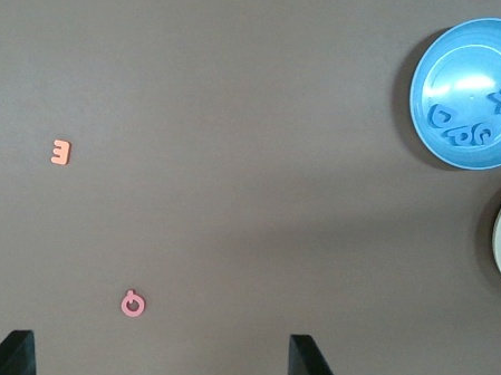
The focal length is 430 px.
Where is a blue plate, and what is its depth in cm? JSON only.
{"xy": [478, 83], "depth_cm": 59.0}
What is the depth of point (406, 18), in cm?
58.3
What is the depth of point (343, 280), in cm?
62.5
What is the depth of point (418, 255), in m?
0.62
